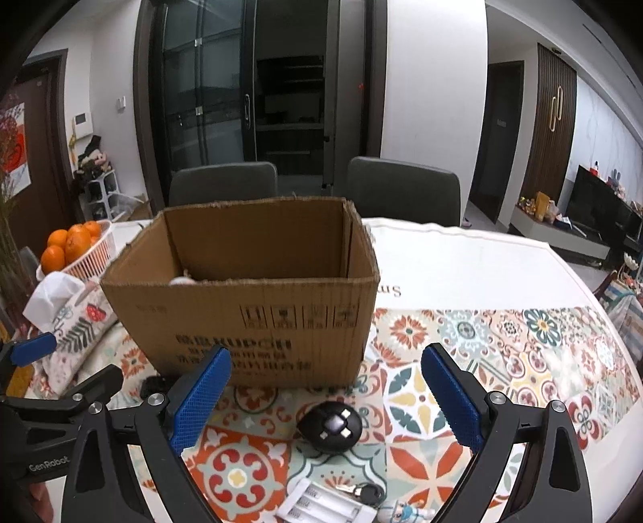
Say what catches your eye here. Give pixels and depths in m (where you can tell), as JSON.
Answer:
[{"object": "small key", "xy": [364, 492]}, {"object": "white battery holder", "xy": [322, 505]}, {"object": "table", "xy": [462, 262], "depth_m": 0.441}, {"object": "tiny figurine", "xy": [406, 513]}]

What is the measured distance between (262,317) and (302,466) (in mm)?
146

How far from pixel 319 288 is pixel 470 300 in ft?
1.034

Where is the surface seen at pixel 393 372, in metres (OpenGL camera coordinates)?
(0.077, -0.108, -0.259)

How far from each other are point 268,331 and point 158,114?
5.811ft

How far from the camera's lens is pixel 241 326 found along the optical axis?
16.9 centimetres

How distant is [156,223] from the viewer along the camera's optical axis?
0.764 feet

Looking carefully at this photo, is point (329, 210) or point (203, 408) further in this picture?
point (329, 210)

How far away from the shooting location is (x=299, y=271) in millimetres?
316

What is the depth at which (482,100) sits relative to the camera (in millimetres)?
892

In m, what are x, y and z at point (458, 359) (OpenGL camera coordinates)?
(0.168, -0.103, -0.269)

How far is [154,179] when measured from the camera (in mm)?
1328

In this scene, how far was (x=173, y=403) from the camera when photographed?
0.212ft

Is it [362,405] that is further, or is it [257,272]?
[257,272]

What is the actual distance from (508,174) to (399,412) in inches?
116.33

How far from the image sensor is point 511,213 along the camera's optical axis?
2045 mm

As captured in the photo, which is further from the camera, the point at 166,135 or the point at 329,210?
the point at 166,135

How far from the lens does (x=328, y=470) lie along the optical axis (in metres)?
0.174
